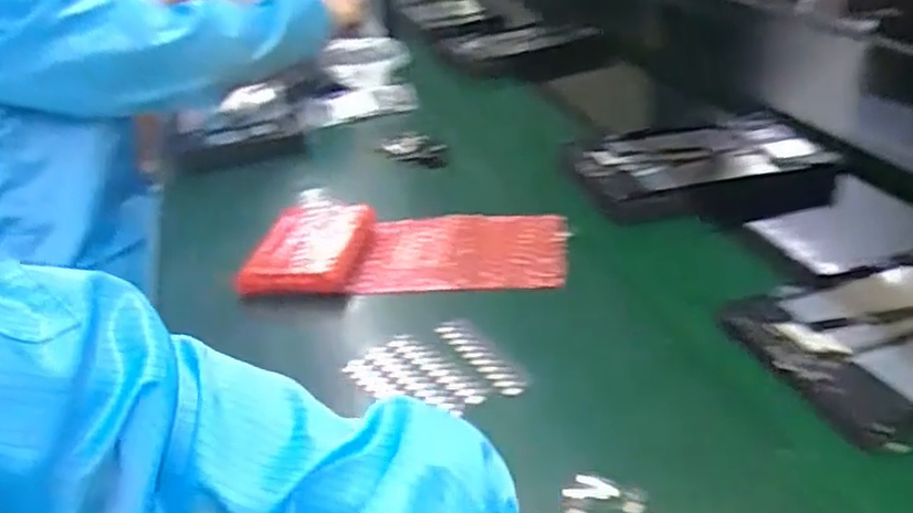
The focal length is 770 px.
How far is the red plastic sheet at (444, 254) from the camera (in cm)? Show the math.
Opposite edges: (362, 256), (566, 248)
Physical span ≈ 18.7 cm
Span in the image = sqrt((566 - 362)^2 + (256 - 248)^2) = 204 px
Depth = focal length * physical span / span in the image = 770 * 18.7 / 204 = 70.6 cm
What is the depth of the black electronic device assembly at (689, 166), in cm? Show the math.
Opposite edges: (587, 193), (840, 156)
Physical span ≈ 27.3 cm
Span in the image = sqrt((840 - 587)^2 + (193 - 156)^2) = 256 px
Depth = focal length * physical span / span in the image = 770 * 27.3 / 256 = 82.1 cm
